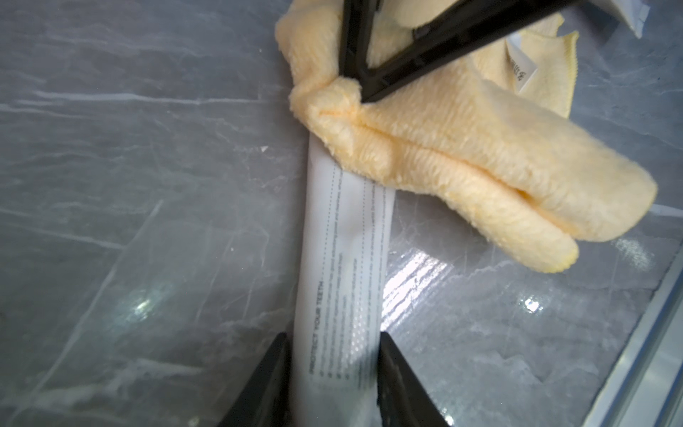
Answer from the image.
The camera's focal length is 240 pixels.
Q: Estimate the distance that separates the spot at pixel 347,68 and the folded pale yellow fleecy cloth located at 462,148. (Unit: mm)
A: 51 millimetres
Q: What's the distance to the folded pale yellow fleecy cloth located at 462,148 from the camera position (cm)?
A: 8.4 centimetres
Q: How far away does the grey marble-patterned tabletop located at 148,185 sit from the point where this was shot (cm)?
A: 9.6 centimetres
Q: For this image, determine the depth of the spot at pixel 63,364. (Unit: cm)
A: 8.2 centimetres
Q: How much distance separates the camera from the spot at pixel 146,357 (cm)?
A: 8.7 centimetres
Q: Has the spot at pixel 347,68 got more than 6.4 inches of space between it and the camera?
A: no
